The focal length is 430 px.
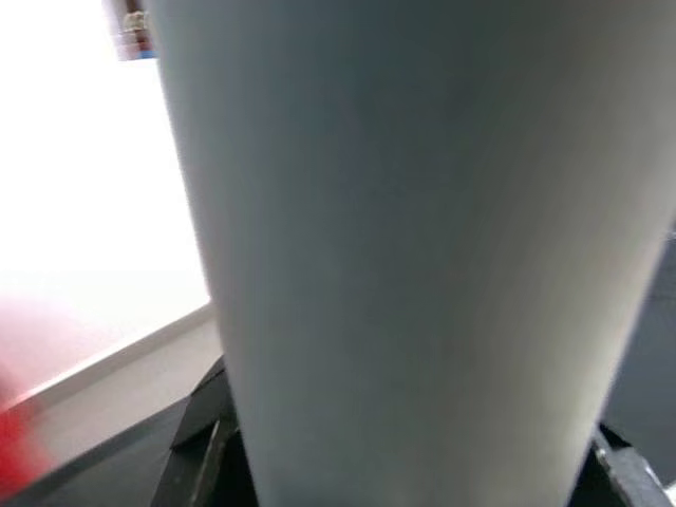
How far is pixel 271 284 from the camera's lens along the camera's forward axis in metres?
0.047

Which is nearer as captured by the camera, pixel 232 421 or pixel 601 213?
pixel 601 213

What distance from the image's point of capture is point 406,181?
39 millimetres

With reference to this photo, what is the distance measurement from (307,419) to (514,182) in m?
0.038

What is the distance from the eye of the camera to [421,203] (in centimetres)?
3.9

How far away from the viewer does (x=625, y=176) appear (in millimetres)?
40

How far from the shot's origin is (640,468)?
0.060m

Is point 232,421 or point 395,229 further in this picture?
point 232,421

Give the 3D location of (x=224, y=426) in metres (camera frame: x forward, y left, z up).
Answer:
(0.066, 0.017, -0.027)

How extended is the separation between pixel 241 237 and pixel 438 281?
2.1 cm

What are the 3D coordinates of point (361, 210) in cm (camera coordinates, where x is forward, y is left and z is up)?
(4.0, -0.3, 0.4)

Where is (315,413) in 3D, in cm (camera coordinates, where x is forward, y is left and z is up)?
(5.4, 0.2, -2.1)

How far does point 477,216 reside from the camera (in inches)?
1.56

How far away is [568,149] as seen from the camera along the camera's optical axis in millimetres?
37

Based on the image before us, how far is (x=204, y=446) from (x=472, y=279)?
0.048 metres

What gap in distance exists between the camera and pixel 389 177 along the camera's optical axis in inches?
1.52

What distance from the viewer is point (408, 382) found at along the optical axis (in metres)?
0.049

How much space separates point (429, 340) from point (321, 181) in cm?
2.1

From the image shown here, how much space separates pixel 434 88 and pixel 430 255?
0.051 ft

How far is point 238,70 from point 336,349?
3.1 cm
